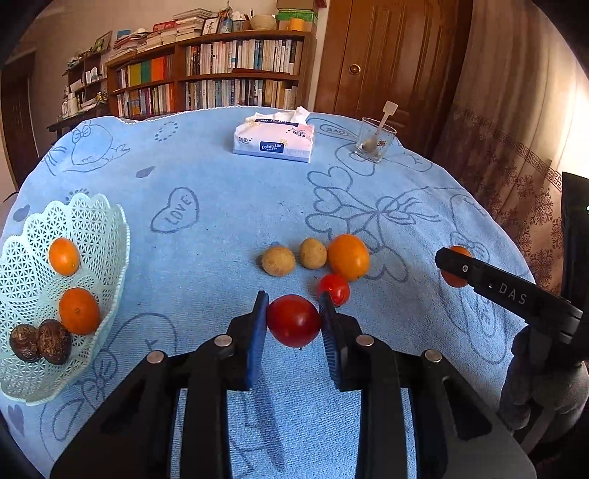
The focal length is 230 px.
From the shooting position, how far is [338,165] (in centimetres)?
35.7

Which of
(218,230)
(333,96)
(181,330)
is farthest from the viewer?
(333,96)

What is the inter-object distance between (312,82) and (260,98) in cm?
34.1

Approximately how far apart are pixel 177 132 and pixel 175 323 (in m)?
0.398

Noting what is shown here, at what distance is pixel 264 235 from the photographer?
9.10 inches

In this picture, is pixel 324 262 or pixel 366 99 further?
pixel 366 99

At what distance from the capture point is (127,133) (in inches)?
14.11

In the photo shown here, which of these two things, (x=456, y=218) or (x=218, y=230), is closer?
(x=218, y=230)

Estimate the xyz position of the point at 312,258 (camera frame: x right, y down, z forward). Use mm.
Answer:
(15, 17, 197)

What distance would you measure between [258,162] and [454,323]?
0.334 m

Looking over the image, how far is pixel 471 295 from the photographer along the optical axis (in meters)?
0.204

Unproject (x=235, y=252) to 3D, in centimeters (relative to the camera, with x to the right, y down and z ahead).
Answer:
(-5.6, 1.2, 21.0)

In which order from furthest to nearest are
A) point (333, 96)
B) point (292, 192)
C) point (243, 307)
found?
point (333, 96)
point (292, 192)
point (243, 307)

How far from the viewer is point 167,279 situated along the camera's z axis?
0.175 metres

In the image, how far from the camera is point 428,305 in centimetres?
19.2

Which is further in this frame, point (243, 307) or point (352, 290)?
point (352, 290)

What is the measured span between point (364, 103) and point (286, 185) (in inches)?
48.38

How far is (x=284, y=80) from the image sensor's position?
1.018 metres

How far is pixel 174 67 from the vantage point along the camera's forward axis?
983 mm

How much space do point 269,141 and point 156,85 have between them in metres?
1.564

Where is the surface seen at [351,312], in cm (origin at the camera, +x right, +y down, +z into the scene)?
(4.8, 6.1, 18.1)

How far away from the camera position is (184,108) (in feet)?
3.999

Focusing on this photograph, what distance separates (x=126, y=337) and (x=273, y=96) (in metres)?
1.316
